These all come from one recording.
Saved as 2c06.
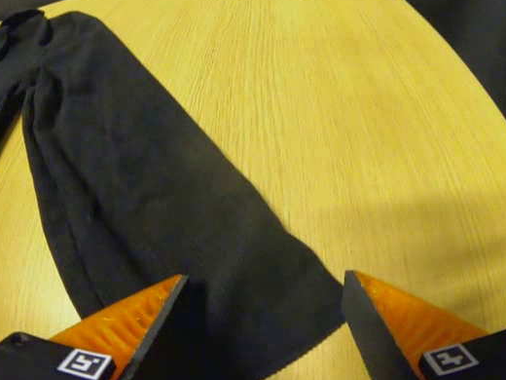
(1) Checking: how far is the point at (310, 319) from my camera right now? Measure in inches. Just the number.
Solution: 5.9
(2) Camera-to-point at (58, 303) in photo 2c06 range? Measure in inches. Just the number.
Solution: 6.2
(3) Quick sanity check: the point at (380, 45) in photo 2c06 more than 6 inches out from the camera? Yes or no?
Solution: Yes.
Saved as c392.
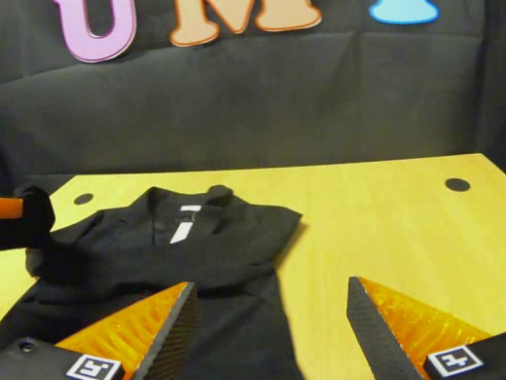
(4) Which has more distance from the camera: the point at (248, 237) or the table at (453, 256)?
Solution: point at (248, 237)
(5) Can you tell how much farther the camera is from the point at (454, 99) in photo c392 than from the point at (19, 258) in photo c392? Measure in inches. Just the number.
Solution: 5.0
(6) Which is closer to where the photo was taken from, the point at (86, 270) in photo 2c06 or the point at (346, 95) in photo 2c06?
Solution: point at (86, 270) in photo 2c06
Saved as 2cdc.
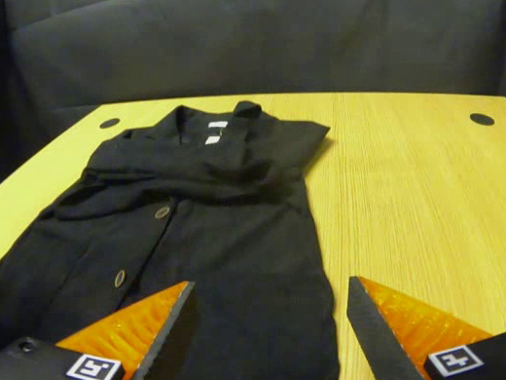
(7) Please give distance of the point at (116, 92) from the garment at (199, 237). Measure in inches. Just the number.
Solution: 30.2
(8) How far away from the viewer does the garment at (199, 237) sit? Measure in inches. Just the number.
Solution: 13.6
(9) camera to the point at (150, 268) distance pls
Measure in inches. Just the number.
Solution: 12.2
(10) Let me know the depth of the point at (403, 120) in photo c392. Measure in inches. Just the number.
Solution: 26.6
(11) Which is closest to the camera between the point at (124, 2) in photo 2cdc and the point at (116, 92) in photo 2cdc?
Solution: point at (124, 2) in photo 2cdc
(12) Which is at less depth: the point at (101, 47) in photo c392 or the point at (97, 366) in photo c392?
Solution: point at (97, 366) in photo c392
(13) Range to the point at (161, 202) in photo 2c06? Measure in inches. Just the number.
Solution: 7.7
